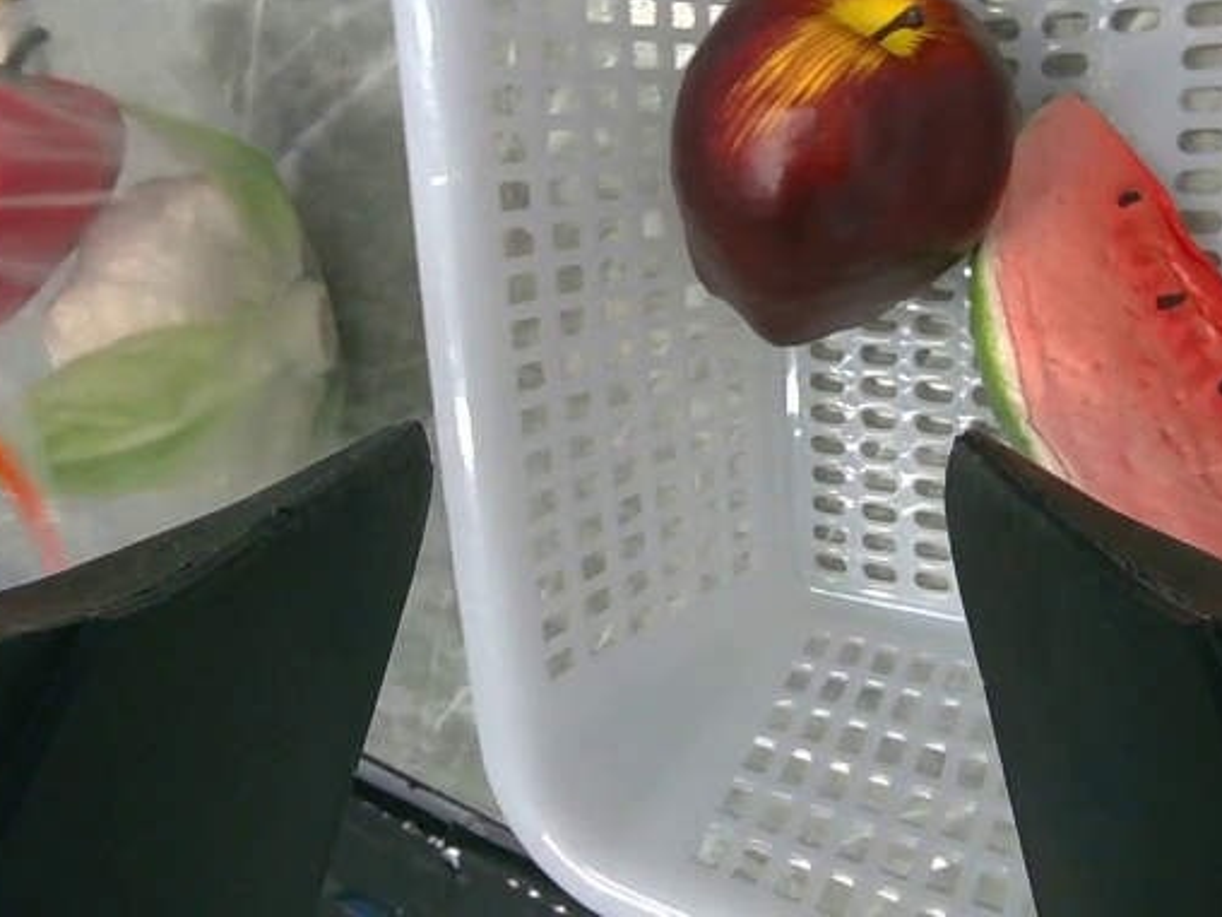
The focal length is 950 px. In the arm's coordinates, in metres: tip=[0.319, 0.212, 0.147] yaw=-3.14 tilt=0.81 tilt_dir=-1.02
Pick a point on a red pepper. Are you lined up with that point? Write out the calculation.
Red pepper: at (25, 148)
Going straight down, the gripper lands at: (927, 318)
Offset right in the image ≈ -0.226 m
Offset up in the image ≈ 0.046 m
Image right, in the arm's axes = (cos(yaw), sin(yaw)) = (cos(-3.14), sin(-3.14)) = (-1.000, -0.002)
Image up, in the arm's axes = (-sin(yaw), cos(yaw)) = (0.002, -1.000)
Move = offset right * image right + offset up * image up = -0.226 * (-1.000, -0.002) + 0.046 * (0.002, -1.000) = (0.226, -0.046) m
New position = tip + move = (0.319, 0.212) + (0.226, -0.046) = (0.545, 0.166) m
Distance to move = sqrt(0.226^2 + (-0.046)^2) = 0.231 m
Lined up (within 0.02 m)? 0.231 >= 0.02, so no
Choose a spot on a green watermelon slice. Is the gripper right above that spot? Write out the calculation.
Green watermelon slice: at (1136, 376)
Going straight down, the gripper lands at: (927, 318)
Offset right in the image ≈ 0.056 m
Offset up in the image ≈ -0.003 m
Image right, in the arm's axes = (cos(yaw), sin(yaw)) = (cos(-3.14), sin(-3.14)) = (-1.000, -0.002)
Image up, in the arm's axes = (-sin(yaw), cos(yaw)) = (0.002, -1.000)
Move = offset right * image right + offset up * image up = 0.056 * (-1.000, -0.002) + (-0.003) * (0.002, -1.000) = (-0.056, 0.003) m
New position = tip + move = (0.319, 0.212) + (-0.056, 0.003) = (0.263, 0.215) m
Distance to move = sqrt((-0.056)^2 + 0.003^2) = 0.056 m
Lined up (within 0.02 m)? 0.056 >= 0.02, so no
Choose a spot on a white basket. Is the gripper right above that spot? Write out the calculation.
White basket: at (730, 701)
Going straight down, the gripper lands at: (927, 318)
Offset right in the image ≈ -0.035 m
Offset up in the image ≈ -0.101 m
Image right, in the arm's axes = (cos(yaw), sin(yaw)) = (cos(-3.14), sin(-3.14)) = (-1.000, -0.002)
Image up, in the arm's axes = (-sin(yaw), cos(yaw)) = (0.002, -1.000)
Move = offset right * image right + offset up * image up = -0.035 * (-1.000, -0.002) + (-0.101) * (0.002, -1.000) = (0.035, 0.101) m
New position = tip + move = (0.319, 0.212) + (0.035, 0.101) = (0.354, 0.313) m
Distance to move = sqrt(0.035^2 + 0.101^2) = 0.107 m
Lined up (within 0.02 m)? 0.107 >= 0.02, so no
